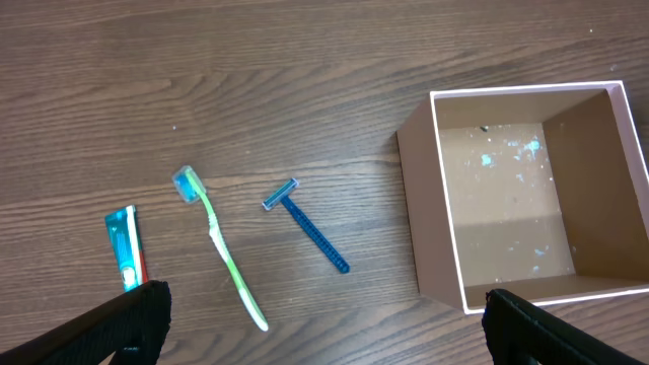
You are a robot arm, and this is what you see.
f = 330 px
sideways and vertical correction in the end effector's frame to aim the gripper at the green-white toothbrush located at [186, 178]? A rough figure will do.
left 15cm and down 8cm
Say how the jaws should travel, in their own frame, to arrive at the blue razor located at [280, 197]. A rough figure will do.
left 5cm, down 9cm and forward 23cm
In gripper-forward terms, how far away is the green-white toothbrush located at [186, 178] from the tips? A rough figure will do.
24cm
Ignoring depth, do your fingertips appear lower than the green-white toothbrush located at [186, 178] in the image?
yes
